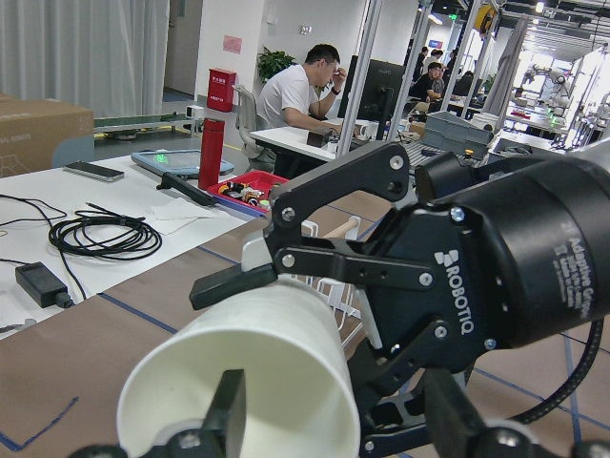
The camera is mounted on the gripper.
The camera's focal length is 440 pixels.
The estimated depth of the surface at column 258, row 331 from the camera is 5.3 in.
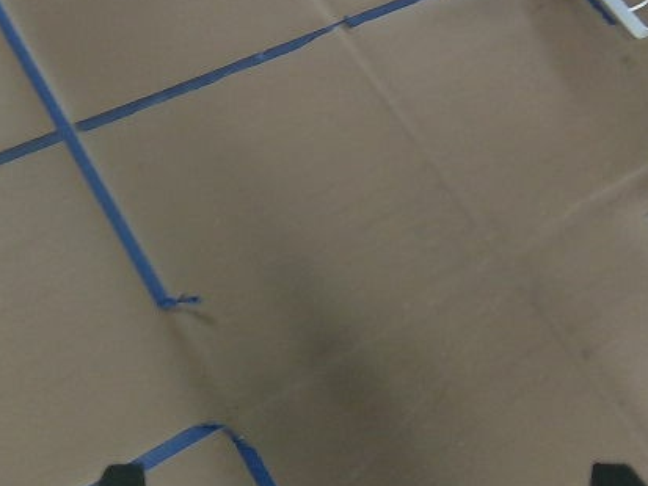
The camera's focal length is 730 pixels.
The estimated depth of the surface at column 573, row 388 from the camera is 20.5 in.
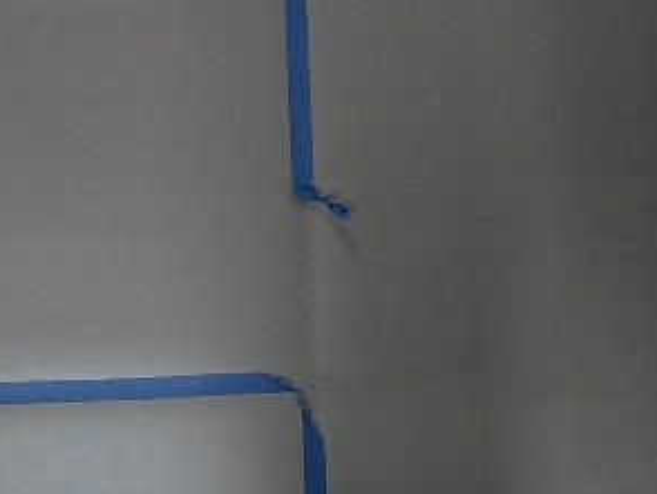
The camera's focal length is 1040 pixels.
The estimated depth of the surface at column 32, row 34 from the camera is 18.6 in.
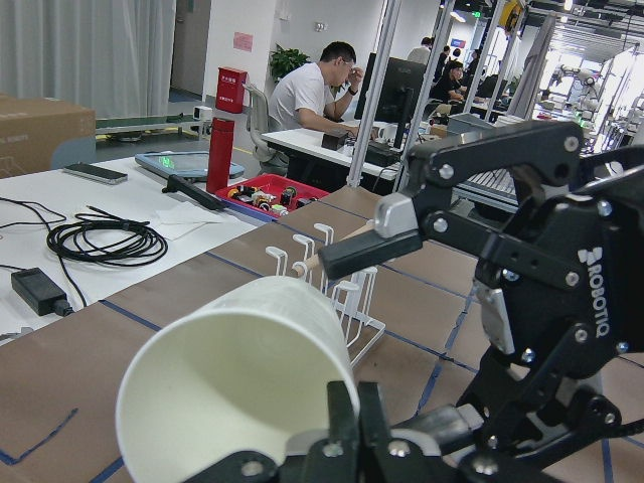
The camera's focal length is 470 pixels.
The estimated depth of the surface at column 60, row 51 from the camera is 139.4 in.
